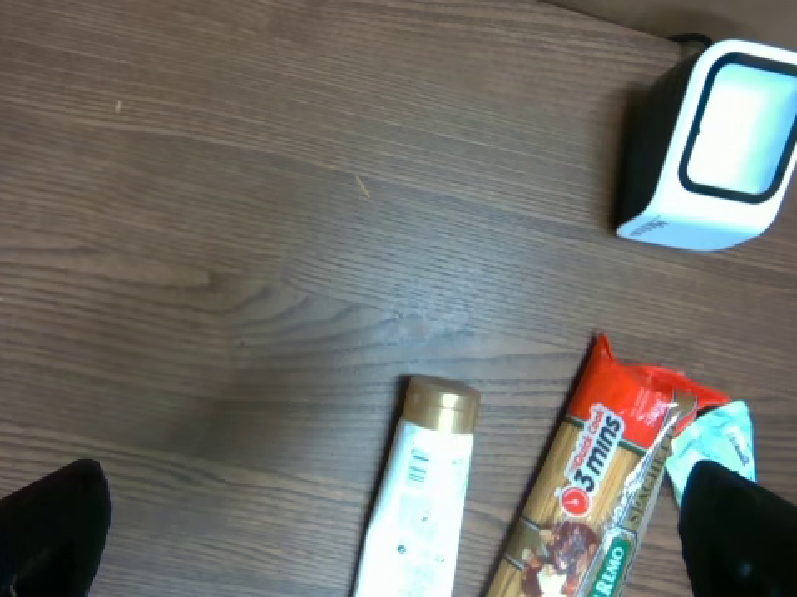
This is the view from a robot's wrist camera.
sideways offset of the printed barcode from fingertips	0.021 m right.
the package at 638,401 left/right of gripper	Right.
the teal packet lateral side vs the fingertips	Right.
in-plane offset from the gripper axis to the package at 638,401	0.169 m right / 0.148 m down.
